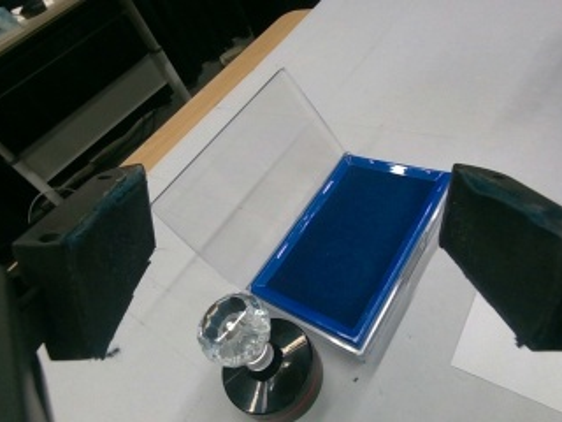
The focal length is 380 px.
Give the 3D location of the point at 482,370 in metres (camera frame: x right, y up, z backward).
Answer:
(0.099, -0.078, -0.187)

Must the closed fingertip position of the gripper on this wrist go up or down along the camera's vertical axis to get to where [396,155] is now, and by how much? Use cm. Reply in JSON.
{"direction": "up", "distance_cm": 4.0}

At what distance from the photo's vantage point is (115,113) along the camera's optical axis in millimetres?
1630

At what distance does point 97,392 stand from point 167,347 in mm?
56

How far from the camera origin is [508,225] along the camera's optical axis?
0.264 feet

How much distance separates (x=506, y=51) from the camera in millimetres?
342

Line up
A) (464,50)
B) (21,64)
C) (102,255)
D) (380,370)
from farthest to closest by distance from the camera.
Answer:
(21,64) > (464,50) > (380,370) > (102,255)

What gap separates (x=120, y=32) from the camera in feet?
5.094

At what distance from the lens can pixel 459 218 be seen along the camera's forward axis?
9.7 cm

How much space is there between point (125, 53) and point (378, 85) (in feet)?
5.004

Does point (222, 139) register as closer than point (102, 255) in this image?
No

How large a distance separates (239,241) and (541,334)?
210 mm

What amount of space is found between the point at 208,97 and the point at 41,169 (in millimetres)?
1265

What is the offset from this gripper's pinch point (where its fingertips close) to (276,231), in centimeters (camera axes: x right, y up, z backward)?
(-0.7, -2.0, -18.8)

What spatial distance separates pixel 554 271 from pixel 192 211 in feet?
0.653

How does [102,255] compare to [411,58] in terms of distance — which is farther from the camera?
[411,58]

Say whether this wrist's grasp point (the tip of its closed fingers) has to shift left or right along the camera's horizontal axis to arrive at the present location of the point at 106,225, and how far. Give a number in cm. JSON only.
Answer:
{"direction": "left", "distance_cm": 4.0}

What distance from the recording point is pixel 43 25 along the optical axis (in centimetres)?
102.0

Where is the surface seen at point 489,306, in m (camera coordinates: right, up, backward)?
(0.112, -0.052, -0.206)

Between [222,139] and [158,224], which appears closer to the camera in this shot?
[222,139]

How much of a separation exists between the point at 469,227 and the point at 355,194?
0.180 m

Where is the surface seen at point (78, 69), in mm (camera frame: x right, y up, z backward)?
(-791, 551, -1472)

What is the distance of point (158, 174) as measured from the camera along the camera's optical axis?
0.411 metres

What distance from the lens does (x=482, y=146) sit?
0.280 m

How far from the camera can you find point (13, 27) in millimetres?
1041

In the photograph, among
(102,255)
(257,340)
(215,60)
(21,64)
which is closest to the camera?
(102,255)

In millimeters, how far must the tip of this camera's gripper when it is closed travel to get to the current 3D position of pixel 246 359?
93
